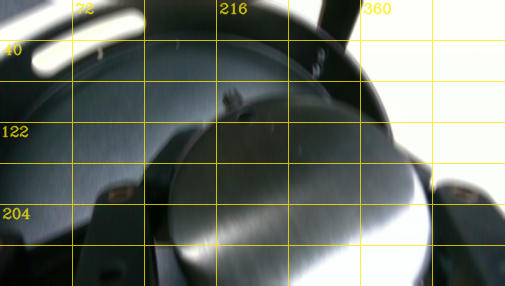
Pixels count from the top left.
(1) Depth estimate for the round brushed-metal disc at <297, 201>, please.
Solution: 67 mm
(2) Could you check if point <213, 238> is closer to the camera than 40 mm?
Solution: no
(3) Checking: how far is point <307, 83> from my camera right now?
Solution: 201 mm
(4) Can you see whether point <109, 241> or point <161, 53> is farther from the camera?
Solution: point <161, 53>
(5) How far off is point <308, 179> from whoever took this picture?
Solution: 70 mm
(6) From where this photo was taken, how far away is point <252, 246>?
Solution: 61 mm
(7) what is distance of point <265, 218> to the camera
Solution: 65 mm
